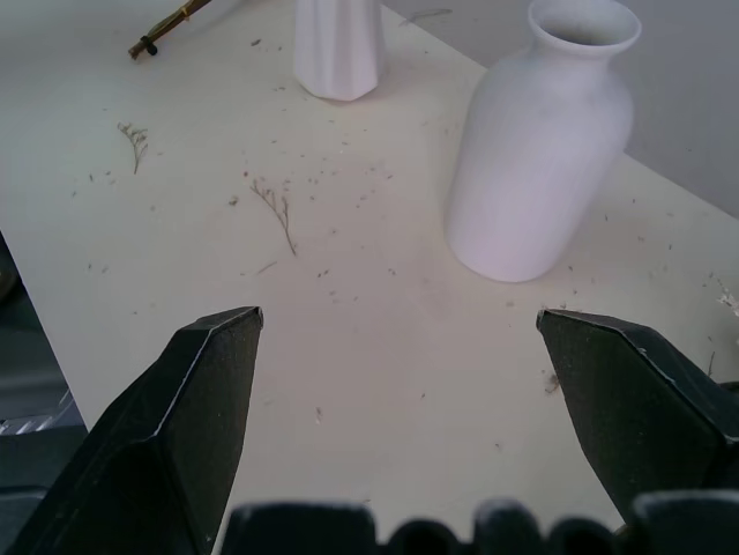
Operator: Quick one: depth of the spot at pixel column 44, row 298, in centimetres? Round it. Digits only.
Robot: 27
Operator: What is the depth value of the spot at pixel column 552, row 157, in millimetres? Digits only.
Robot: 202
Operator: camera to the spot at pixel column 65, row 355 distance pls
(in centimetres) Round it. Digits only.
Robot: 25
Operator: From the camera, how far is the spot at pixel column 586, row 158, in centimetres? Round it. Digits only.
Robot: 20
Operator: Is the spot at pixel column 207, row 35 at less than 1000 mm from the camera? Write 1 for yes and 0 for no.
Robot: 1
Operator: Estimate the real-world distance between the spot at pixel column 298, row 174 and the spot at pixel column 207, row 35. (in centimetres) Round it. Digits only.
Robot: 22
